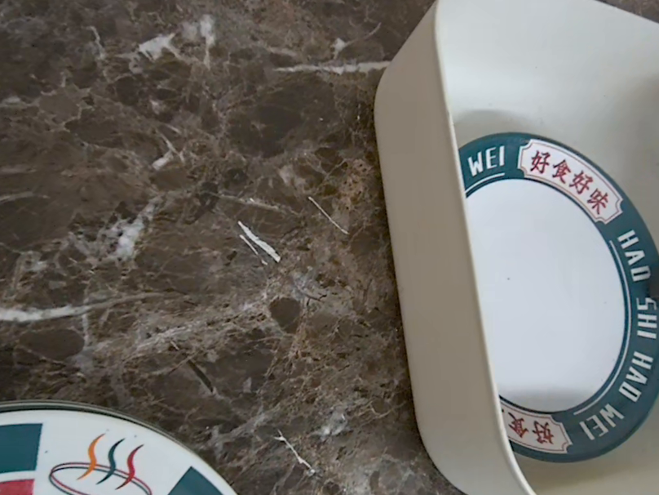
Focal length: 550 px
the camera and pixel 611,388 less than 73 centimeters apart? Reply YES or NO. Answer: YES.
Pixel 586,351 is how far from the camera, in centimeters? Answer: 33 centimeters from the camera.
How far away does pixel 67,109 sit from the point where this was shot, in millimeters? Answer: Close to 249 millimeters.
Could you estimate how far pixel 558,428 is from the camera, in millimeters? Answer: 303 millimeters.
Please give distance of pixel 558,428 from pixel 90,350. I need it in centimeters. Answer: I'd say 25 centimeters.
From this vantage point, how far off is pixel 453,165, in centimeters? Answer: The camera is 24 centimeters from pixel 453,165.
